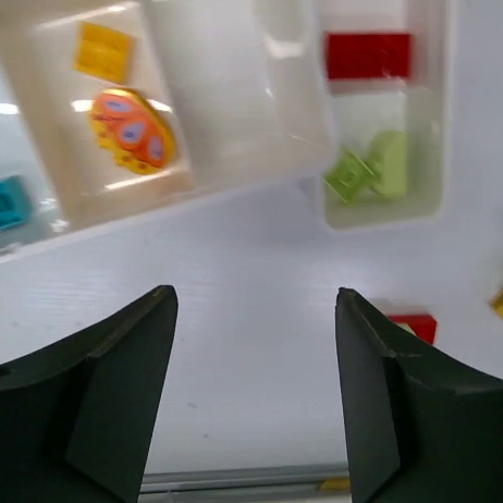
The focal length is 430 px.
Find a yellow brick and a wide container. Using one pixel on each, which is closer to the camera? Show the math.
Yellow brick: pixel (103, 51), depth ≈ 28.3 cm
Wide container: pixel (211, 114), depth ≈ 32.7 cm
Depths: 28.3 < 32.7
Closer to the camera: yellow brick
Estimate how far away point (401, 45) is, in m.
0.31
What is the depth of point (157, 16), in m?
0.30
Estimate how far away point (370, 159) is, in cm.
33.6
